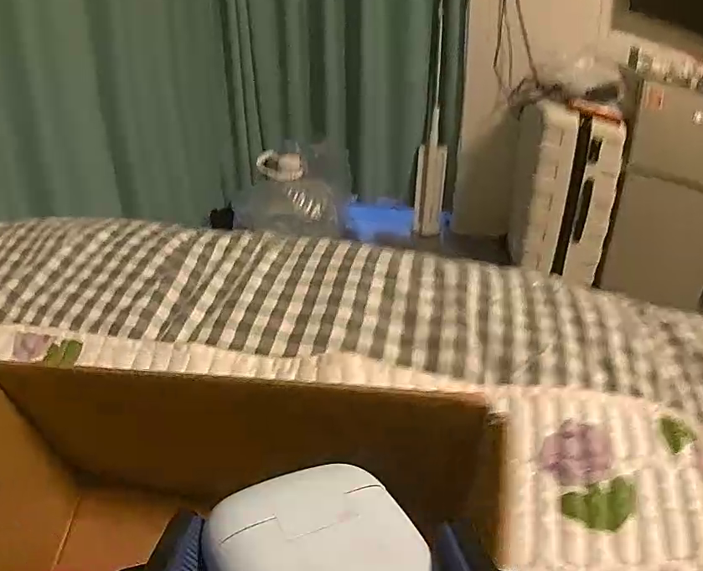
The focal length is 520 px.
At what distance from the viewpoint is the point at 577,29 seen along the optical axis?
5.172 feet

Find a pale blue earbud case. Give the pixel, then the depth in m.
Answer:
(320, 565), 0.091 m

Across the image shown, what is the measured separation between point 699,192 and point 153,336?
65.28 inches

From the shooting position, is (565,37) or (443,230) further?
(443,230)

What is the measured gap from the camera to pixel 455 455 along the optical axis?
0.183m

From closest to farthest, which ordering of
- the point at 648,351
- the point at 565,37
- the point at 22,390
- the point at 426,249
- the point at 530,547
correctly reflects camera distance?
the point at 22,390, the point at 530,547, the point at 648,351, the point at 565,37, the point at 426,249

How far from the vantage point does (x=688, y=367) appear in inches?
12.73

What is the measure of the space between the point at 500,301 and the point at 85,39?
1.327m

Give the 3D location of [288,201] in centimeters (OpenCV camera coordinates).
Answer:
(-17.9, -24.8, 149.2)

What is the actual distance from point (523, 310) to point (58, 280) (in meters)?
0.387

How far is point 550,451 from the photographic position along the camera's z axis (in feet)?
0.892

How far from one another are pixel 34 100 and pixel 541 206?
1.447 meters

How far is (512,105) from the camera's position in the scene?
1804 millimetres

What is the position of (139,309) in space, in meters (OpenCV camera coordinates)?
(-0.163, 0.014, 0.376)

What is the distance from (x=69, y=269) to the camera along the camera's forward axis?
416 mm

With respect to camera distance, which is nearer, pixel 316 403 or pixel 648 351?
pixel 316 403

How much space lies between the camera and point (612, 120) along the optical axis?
53.34 inches

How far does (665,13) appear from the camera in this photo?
55.24 inches
